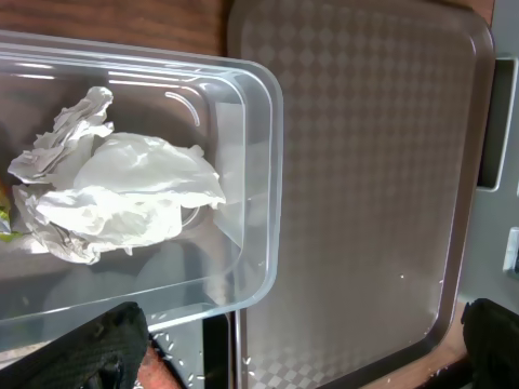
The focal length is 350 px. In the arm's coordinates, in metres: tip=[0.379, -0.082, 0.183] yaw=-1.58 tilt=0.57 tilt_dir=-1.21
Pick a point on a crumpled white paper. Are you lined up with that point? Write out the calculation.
Crumpled white paper: at (128, 188)
Where the gripper would land: (185, 202)
Gap right in the image ≈ -0.029 m
Gap up in the image ≈ 0.012 m
Image right, in the arm's axes = (cos(yaw), sin(yaw)) = (cos(-1.58), sin(-1.58)) = (-0.009, -1.000)
Image up, in the arm's axes = (-sin(yaw), cos(yaw)) = (1.000, -0.009)
Move = gap right × image right + gap up × image up = -0.029 × (-0.009, -1.000) + 0.012 × (1.000, -0.009) = (0.012, 0.029) m
Target = tip + move = (0.379, -0.082) + (0.012, 0.029) = (0.391, -0.053) m
Length of the move = √(0.012² + 0.029²) = 0.031 m
Lined up (within 0.02 m)? 0.031 ≥ 0.02, so no
